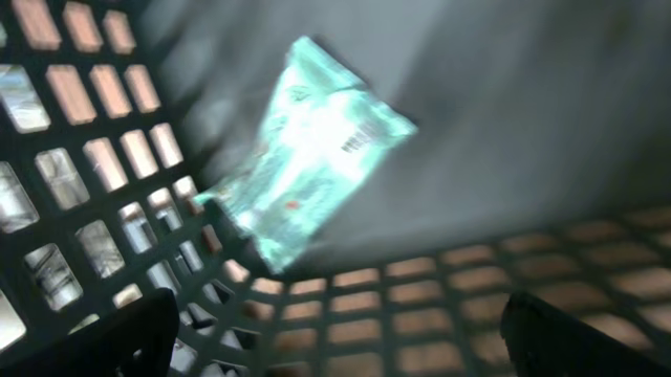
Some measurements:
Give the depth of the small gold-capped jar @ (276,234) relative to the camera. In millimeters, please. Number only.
Can't see any small gold-capped jar

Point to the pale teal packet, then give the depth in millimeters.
(309,147), 203 millimeters

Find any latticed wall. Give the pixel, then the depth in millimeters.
(94,179), 165 millimeters

